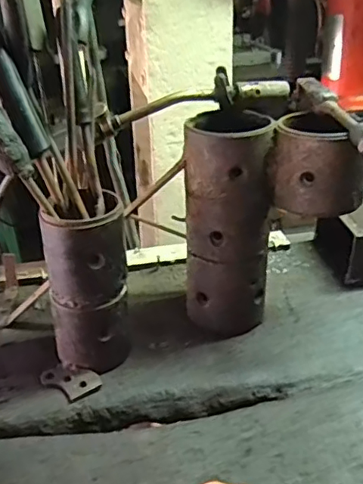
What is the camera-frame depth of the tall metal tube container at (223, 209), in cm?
59.8
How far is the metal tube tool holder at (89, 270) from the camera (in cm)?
56.2
